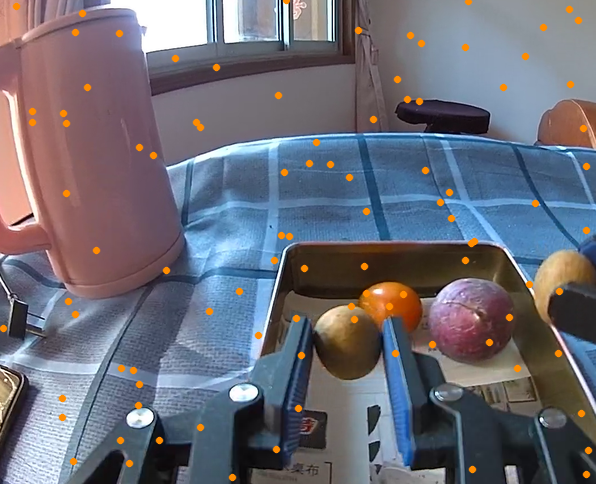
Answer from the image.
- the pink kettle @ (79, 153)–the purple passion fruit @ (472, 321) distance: 29 centimeters
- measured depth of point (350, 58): 208 centimeters
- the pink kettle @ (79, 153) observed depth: 22 centimeters
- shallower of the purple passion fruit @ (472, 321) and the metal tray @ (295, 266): the purple passion fruit
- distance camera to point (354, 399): 17 centimeters
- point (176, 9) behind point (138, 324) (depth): 82 centimeters
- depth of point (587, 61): 147 centimeters
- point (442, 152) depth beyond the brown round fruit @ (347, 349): 27 centimeters
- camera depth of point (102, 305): 25 centimeters
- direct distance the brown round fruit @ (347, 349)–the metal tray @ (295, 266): 12 centimeters
